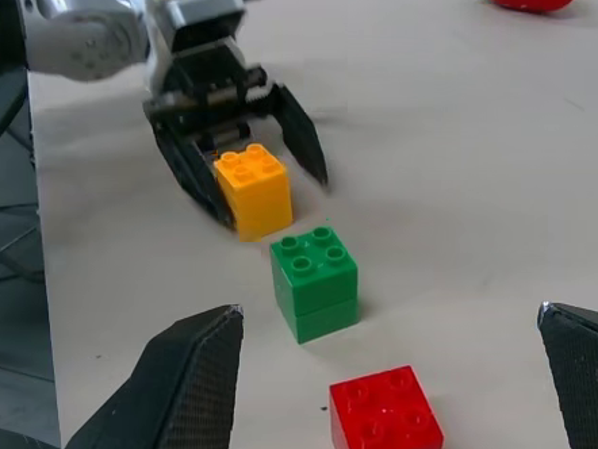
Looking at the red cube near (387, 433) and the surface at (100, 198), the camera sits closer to the red cube near (387, 433).
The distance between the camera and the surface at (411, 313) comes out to 10 in.
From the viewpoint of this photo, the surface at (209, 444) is 3 in away.
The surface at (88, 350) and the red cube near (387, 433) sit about 6 in from each other.
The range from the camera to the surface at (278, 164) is 12 in.
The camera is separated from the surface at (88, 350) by 10 in.
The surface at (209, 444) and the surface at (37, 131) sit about 15 in from each other.
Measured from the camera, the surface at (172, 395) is 3 in away.
